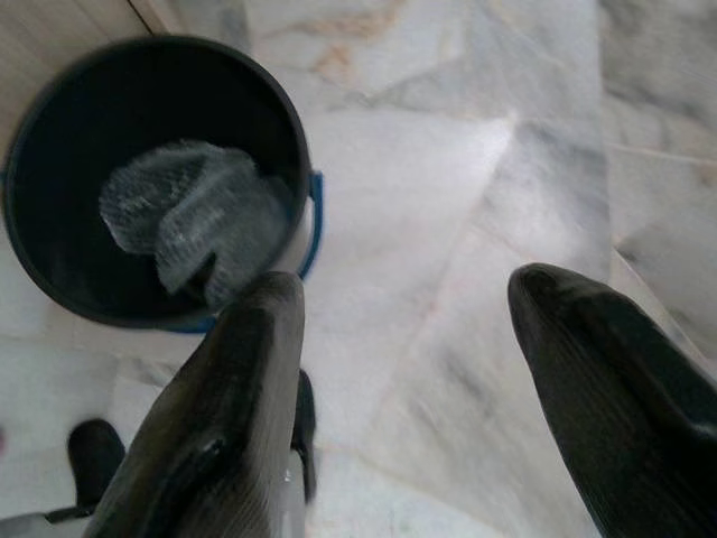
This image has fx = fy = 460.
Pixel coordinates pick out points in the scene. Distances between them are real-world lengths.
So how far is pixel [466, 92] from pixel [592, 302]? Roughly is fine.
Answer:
About 72 centimeters
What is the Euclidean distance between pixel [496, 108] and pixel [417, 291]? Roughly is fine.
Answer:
About 32 centimeters
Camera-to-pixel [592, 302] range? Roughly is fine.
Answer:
About 7 centimeters
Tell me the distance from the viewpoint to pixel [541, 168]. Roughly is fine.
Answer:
About 70 centimeters
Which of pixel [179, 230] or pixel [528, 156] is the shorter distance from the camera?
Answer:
Pixel [179, 230]
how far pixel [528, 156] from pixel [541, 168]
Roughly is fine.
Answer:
About 3 centimeters
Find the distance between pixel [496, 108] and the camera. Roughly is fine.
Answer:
About 71 centimeters
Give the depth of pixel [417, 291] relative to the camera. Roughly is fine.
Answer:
About 68 centimeters
